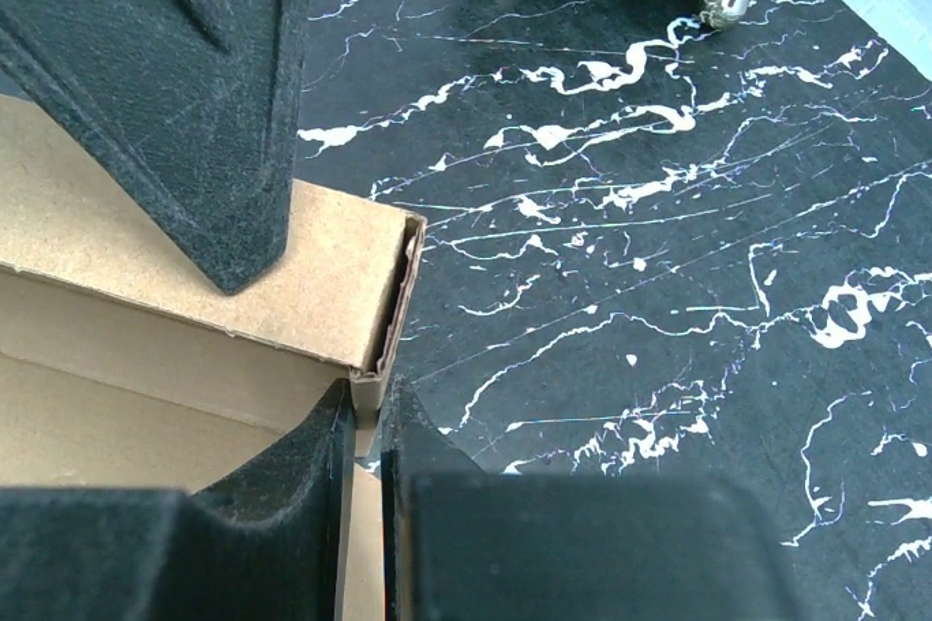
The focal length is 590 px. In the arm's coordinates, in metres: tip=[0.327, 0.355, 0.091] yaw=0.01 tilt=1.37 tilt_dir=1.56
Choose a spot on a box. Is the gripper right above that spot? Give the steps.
Box: at (47, 360)
Going straight down, the gripper lands at: (368, 390)
Gap right in the image ≈ -0.109 m
Gap up in the image ≈ 0.031 m
Image right, in the arm's axes = (cos(yaw), sin(yaw)) = (cos(0.01), sin(0.01)) = (1.000, 0.010)
Image up, in the arm's axes = (-sin(yaw), cos(yaw)) = (-0.010, 1.000)
Move = gap right × image right + gap up × image up = -0.109 × (1.000, 0.010) + 0.031 × (-0.010, 1.000) = (-0.109, 0.030) m
Target = tip + move = (0.327, 0.355) + (-0.109, 0.030) = (0.218, 0.385) m
Length of the move = √((-0.109)² + 0.030²) = 0.113 m
Lined up (within 0.02 m)? 0.113 ≥ 0.02, so no
